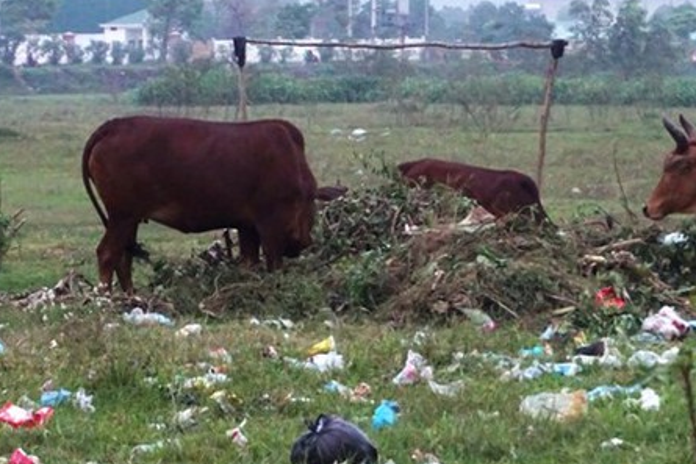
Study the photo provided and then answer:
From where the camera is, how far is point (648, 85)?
5248 centimetres

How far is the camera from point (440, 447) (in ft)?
29.5

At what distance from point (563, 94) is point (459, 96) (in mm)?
7799

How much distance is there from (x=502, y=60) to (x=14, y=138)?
3325 cm

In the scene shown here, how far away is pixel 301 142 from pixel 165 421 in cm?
693

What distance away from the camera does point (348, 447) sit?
8394 mm

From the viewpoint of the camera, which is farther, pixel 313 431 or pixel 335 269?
pixel 335 269

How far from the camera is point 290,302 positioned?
14.7 m

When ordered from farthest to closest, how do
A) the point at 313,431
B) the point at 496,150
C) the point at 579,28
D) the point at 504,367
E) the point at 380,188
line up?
the point at 579,28 > the point at 496,150 > the point at 380,188 > the point at 504,367 > the point at 313,431

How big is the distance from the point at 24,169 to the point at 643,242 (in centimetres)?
2052

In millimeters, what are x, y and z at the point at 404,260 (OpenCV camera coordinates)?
(340, 170, 15093)

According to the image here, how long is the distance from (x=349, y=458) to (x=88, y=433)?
1451 millimetres

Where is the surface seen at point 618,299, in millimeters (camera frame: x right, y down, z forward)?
(1569, 390, 14459)

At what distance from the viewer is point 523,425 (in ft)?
30.9

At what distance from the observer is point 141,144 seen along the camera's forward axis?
16042mm

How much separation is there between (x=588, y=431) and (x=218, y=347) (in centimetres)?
309

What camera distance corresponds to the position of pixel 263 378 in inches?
430

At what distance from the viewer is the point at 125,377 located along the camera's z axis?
10513mm

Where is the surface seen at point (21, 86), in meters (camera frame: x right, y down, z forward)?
(-10.12, -4.50, 77.75)

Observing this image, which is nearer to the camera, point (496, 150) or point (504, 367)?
point (504, 367)

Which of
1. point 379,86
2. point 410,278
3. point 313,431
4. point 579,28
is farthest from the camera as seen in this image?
point 579,28

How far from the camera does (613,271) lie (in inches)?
599
